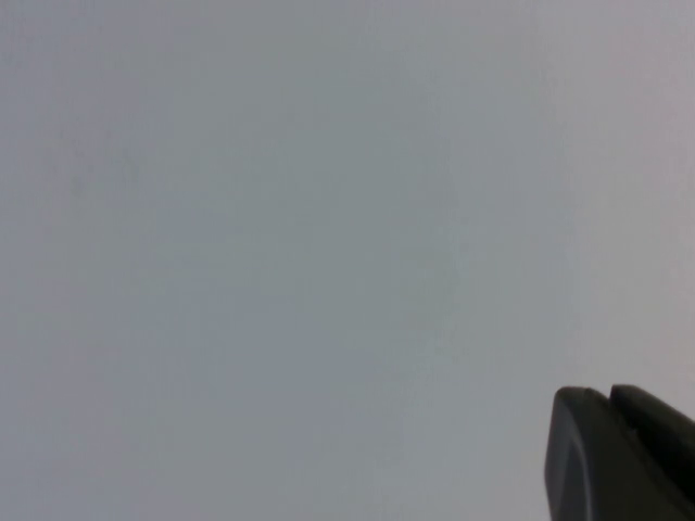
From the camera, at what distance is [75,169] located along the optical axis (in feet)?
1.346

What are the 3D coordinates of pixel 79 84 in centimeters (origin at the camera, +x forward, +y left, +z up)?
(40.1, 16.0, 11.3)

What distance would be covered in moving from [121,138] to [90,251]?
0.243 feet

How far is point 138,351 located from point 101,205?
0.315 ft

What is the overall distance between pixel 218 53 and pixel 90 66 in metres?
0.078

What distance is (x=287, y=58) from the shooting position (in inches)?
15.50

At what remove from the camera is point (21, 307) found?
0.424 meters

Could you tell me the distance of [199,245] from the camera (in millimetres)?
416

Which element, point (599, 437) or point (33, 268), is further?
point (33, 268)

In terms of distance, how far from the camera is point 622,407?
10.1cm

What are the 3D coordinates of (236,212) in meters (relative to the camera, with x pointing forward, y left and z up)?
(0.411, 0.067, 0.036)

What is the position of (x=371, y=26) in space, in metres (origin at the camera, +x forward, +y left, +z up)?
(0.388, -0.017, 0.143)

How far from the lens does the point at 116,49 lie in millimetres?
397

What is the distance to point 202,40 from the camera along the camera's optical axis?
39.4cm

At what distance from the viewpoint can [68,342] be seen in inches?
16.83

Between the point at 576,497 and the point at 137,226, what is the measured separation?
1.191ft

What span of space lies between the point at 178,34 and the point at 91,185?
10.7cm

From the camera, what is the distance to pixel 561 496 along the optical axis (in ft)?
0.346

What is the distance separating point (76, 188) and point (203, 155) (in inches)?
3.25

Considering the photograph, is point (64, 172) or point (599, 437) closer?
point (599, 437)
